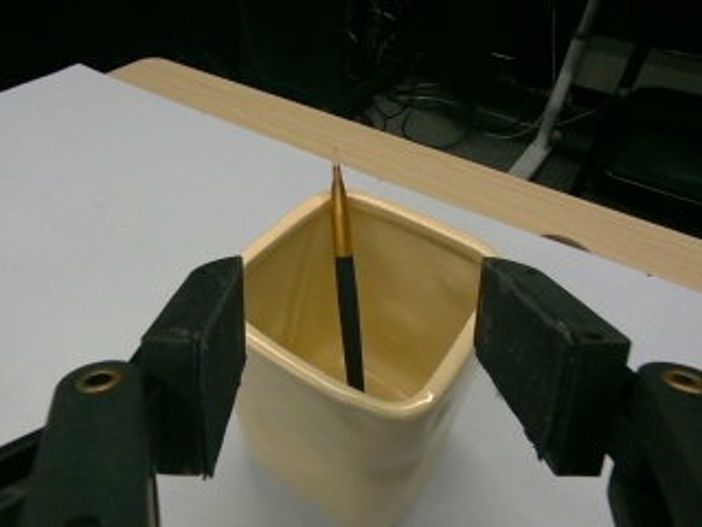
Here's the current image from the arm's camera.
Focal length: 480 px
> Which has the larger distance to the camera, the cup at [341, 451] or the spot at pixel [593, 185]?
The spot at pixel [593, 185].
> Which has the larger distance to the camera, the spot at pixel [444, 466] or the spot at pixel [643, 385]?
The spot at pixel [444, 466].
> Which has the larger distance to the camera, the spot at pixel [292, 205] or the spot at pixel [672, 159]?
The spot at pixel [672, 159].
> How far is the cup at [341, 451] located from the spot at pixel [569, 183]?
About 1608 mm.
